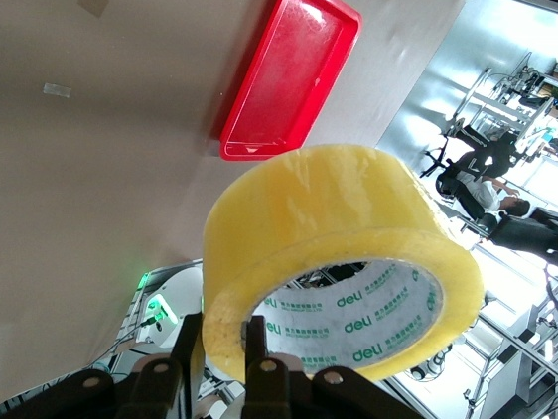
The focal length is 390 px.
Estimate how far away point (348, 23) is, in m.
0.792
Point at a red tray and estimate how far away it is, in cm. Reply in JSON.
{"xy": [311, 33], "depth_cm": 74.8}
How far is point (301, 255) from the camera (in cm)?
12.2
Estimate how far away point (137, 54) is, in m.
0.517
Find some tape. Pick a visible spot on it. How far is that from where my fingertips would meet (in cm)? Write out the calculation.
Where the fingertips would meet: pixel (225, 336), depth ≈ 16.4 cm
Tape: pixel (316, 209), depth ≈ 12.6 cm
Forward = object depth - fingertip depth = 12.6 - 16.4 = -3.8 cm
Right of the fingertips ≈ 3.2 cm
Down from the fingertips ≈ -5.6 cm
Straight-line distance = sqrt(forward^2 + right^2 + down^2) = sqrt((-3.8)^2 + 3.2^2 + (-5.6)^2) = 7.5 cm
